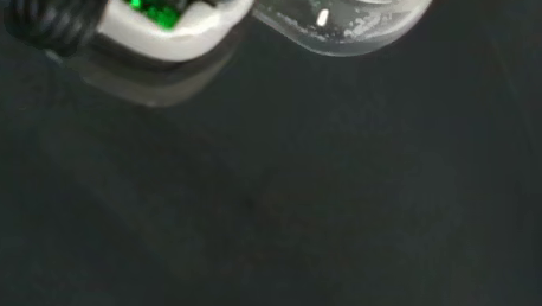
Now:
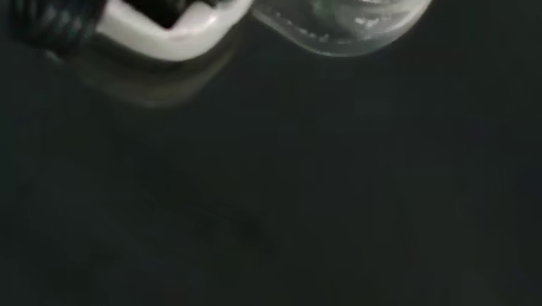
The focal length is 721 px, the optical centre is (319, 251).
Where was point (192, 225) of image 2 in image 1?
[185, 191]
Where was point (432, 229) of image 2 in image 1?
[423, 225]
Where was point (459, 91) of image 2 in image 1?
[462, 91]
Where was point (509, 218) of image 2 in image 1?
[499, 224]
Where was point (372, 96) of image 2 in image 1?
[376, 84]
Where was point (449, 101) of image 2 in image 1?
[451, 99]
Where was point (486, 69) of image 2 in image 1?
[491, 73]
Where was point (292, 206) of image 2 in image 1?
[287, 185]
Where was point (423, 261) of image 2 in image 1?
[411, 256]
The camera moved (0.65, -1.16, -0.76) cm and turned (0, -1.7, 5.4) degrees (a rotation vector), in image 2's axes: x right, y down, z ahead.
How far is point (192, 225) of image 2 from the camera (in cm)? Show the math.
In image 1: (185, 191)
Lens distortion: small
Corrected for the turn = (185, 191) rotated by (0, 1.7, -5.4) degrees = (202, 203)
Disparity in y = 203 - 225 = -22 px
Pixels from centre = 203 - 251 = -48 px
Depth = (focal length * move down - pixels from centre * move ahead) / disparity = (721 * (-1.16) - (-48) * (-0.76)) / (-22) = (-836.36 - 36.48) / (-22) = -872.84 / (-22) = 39.7 cm
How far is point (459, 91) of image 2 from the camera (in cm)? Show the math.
In image 1: (462, 91)
Lens distortion: small
Corrected for the turn = (462, 91) rotated by (0, 1.7, -5.4) degrees = (469, 76)
Disparity in y = 76 - 91 = -15 px
Pixels from centre = 76 - 251 = -175 px
Depth = (focal length * move down - pixels from centre * move ahead) / disparity = (721 * (-1.16) - (-175) * (-0.76)) / (-15) = (-836.36 - 133) / (-15) = -969.36 / (-15) = 64.6 cm
